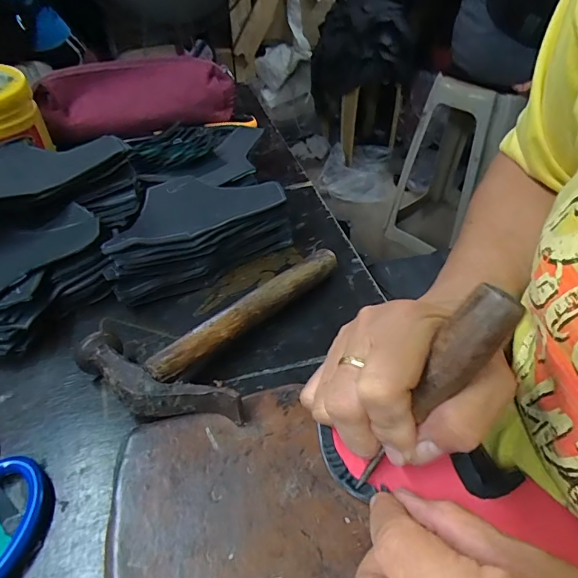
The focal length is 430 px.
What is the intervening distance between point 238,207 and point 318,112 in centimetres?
158.6

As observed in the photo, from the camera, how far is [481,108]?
1.105 m

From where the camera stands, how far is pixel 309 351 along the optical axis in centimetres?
29.8

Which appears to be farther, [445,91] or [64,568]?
[445,91]

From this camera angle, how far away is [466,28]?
109.0 cm

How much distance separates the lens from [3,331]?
0.286 m

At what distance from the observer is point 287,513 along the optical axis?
0.204 m

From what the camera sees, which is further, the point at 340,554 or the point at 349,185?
the point at 349,185

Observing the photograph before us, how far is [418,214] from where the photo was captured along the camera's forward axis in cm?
157.8

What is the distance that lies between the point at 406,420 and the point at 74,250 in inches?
10.13

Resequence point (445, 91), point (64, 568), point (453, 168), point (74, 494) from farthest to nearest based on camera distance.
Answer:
point (453, 168)
point (445, 91)
point (74, 494)
point (64, 568)

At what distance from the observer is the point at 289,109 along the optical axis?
1.883 metres

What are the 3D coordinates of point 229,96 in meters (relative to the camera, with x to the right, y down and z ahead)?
(-0.074, -0.238, 0.534)

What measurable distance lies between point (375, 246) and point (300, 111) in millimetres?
779

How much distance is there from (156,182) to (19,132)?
16.0 centimetres

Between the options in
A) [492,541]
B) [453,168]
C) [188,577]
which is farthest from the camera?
[453,168]

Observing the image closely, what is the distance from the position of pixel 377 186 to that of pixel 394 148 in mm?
190

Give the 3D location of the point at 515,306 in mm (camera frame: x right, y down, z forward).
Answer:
(92, 7, 176)

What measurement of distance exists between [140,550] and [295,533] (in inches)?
2.75

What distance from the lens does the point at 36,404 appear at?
27.3cm

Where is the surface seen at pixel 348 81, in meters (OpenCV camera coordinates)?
(0.215, -0.747, 1.550)

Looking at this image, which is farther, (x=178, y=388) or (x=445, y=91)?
(x=445, y=91)

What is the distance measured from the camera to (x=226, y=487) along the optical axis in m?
0.213
